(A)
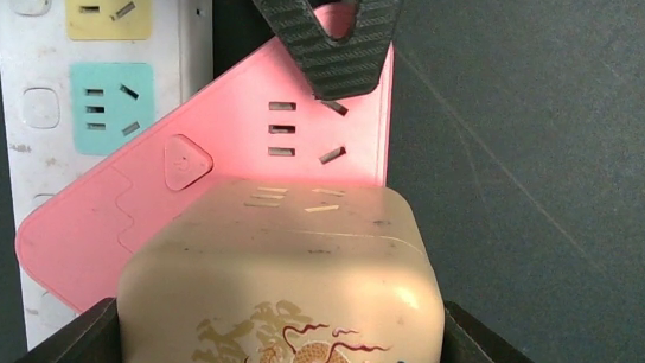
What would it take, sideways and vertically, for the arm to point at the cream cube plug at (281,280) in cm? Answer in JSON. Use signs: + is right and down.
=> {"right_cm": 0.1, "down_cm": -2.2}
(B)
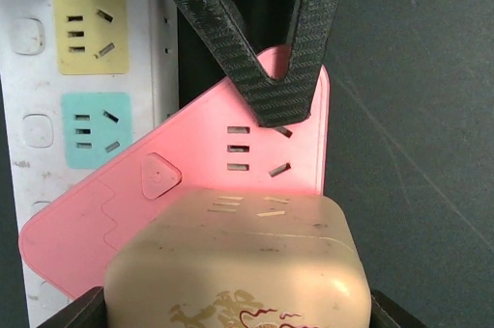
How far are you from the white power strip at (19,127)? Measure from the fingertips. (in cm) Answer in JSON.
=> {"value_cm": 13.9}
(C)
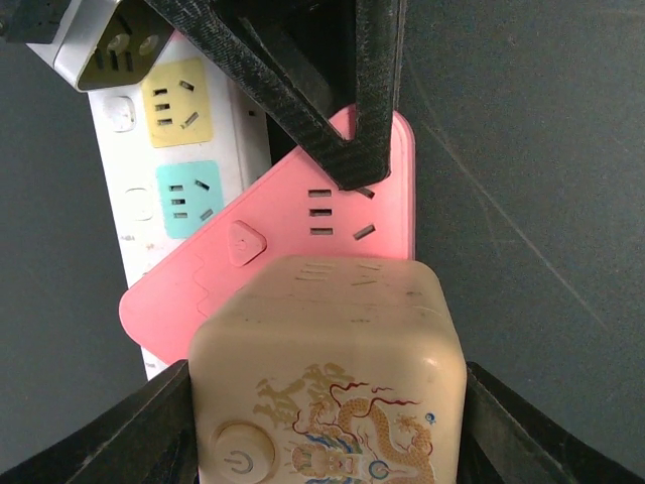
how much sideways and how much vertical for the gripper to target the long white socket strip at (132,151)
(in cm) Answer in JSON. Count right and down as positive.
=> {"right_cm": -9.2, "down_cm": -3.1}
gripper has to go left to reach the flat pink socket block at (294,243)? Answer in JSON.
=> {"value": true}
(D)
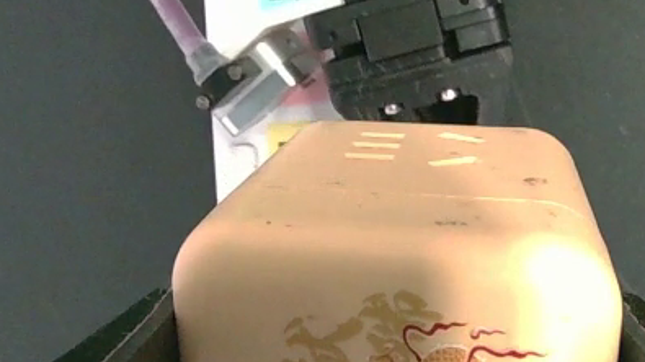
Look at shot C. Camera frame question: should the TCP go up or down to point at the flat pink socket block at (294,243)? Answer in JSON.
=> {"value": "up"}
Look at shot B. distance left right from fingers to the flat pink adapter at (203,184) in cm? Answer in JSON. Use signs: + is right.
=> {"right_cm": -1.1}
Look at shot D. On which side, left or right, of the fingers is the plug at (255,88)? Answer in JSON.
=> {"value": "left"}
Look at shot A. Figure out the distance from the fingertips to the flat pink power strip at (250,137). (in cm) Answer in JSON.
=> {"value_cm": 5.4}
